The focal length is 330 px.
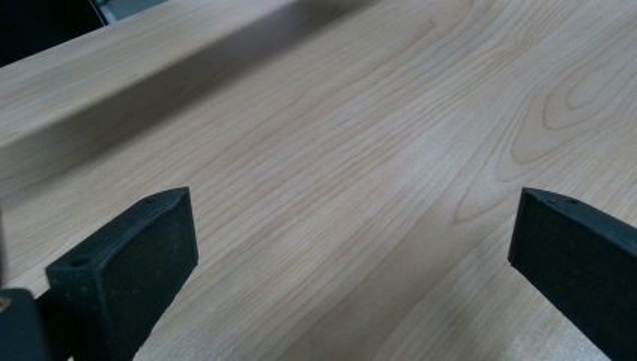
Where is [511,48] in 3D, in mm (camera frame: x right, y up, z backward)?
(127, 87, -212)

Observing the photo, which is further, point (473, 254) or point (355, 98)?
point (355, 98)

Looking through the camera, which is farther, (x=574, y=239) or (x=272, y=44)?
(x=272, y=44)

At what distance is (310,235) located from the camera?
0.134 m

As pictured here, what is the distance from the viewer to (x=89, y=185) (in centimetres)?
17.4

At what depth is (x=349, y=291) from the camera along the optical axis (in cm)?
11.5

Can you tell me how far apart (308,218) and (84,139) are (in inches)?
6.48

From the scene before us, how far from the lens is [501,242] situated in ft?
0.394

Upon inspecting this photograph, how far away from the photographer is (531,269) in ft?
0.266

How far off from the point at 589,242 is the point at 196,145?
177 mm

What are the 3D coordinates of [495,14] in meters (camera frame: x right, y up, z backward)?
(0.137, 0.129, -0.251)

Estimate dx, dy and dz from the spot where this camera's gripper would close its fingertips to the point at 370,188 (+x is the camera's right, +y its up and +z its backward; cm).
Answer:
(1.4, 0.4, -3.3)

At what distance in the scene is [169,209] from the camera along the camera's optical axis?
80 mm

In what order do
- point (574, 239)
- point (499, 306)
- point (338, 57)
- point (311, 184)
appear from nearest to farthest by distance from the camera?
point (574, 239) → point (499, 306) → point (311, 184) → point (338, 57)

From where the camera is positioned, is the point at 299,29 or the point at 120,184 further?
the point at 299,29

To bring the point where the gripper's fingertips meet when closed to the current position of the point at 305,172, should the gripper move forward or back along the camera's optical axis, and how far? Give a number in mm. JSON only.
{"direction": "forward", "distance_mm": 46}

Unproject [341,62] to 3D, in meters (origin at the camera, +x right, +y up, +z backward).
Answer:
(0.016, 0.083, -0.229)

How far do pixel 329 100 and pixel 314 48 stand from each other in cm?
7.3

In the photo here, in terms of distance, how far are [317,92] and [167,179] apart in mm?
103

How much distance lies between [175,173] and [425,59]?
17.2 centimetres

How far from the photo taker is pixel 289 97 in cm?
20.8

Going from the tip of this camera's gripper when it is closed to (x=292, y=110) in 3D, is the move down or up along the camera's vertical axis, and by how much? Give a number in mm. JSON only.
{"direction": "up", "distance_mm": 50}

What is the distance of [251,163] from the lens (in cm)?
16.9

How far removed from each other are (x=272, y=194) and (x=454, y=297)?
0.086 metres

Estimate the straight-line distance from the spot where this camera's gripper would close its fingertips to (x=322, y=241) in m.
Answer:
0.026

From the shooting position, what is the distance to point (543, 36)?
0.218 meters

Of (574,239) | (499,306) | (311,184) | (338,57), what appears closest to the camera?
(574,239)
